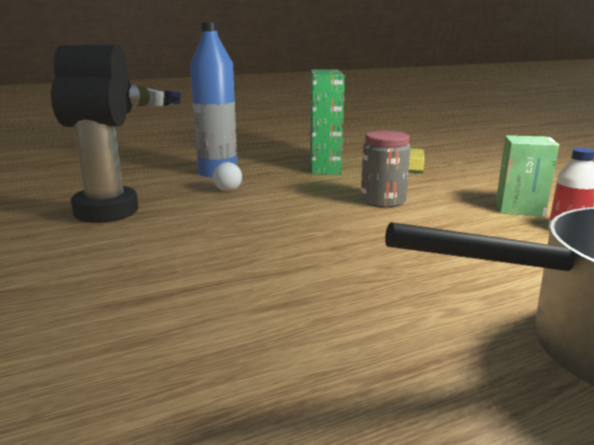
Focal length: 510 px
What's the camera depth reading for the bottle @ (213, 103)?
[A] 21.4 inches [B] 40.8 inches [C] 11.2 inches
[B]
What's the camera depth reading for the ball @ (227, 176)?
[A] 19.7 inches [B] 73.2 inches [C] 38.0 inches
[C]
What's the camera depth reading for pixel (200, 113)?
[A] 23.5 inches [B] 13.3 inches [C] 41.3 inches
[C]
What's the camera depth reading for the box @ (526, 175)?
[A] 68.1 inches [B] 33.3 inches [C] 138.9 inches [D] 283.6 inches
[B]
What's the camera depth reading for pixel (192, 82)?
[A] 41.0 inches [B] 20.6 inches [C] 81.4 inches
[A]
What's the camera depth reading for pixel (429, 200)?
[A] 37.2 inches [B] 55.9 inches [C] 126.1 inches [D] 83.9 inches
[A]
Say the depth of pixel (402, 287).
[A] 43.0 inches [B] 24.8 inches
[B]
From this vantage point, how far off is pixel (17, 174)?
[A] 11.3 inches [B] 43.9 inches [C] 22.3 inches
[B]
